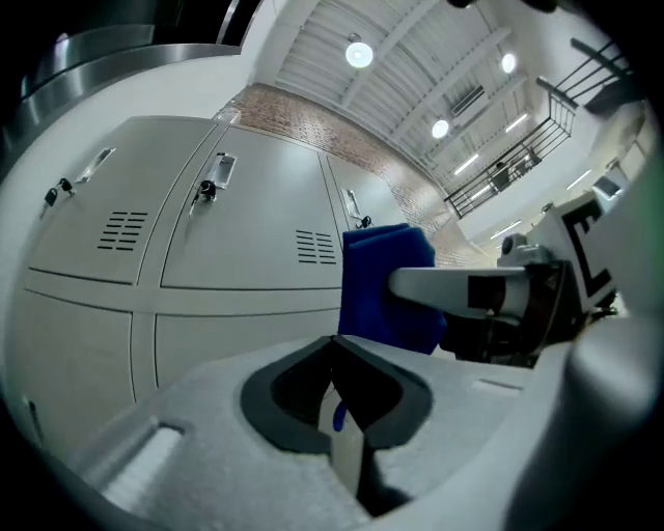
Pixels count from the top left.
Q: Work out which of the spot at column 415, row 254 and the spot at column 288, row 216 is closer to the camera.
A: The spot at column 415, row 254
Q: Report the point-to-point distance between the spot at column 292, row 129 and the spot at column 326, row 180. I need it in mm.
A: Approx. 1549 mm
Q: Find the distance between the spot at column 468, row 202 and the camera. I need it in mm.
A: Approx. 3751 mm
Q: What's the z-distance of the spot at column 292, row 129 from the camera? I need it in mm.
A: Approx. 1284 mm
